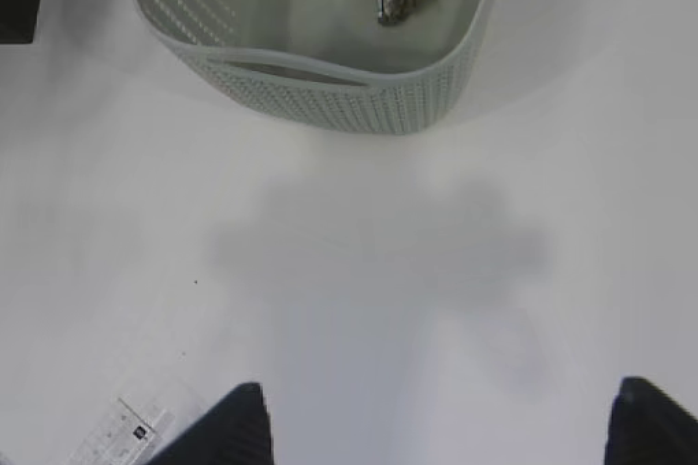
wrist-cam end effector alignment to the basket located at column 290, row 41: Left by 74 millimetres, then up by 28 millimetres
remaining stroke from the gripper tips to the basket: 293 millimetres
